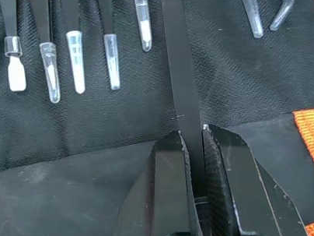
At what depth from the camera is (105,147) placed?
0.125m

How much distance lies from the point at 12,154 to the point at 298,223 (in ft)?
0.355

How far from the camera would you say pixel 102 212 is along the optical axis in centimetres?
11.8

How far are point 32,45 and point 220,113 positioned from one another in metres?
0.086

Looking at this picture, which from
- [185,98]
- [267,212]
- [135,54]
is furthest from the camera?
[135,54]

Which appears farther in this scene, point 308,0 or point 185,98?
point 308,0

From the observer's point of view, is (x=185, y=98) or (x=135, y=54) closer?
(x=185, y=98)

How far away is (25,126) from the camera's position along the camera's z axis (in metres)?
0.127

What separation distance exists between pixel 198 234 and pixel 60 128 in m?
0.072

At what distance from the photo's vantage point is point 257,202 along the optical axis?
63 millimetres

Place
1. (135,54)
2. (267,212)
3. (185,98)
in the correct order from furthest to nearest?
(135,54) > (185,98) > (267,212)

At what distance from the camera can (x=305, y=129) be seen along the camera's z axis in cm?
12.6

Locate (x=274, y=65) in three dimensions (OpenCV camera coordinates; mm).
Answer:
(52, -23, 133)

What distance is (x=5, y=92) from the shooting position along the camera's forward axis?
0.423 feet

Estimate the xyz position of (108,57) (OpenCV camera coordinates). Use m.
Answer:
(-0.021, -0.026, 0.131)

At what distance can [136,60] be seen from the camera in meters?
0.132

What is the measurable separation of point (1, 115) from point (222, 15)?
104mm

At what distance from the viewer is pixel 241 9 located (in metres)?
0.140

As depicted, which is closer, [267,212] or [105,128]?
[267,212]

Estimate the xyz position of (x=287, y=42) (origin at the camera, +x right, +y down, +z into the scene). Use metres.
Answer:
(0.060, -0.034, 0.136)

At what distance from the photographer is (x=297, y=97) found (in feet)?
0.429

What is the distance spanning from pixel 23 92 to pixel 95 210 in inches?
2.26

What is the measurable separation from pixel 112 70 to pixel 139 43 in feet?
0.055
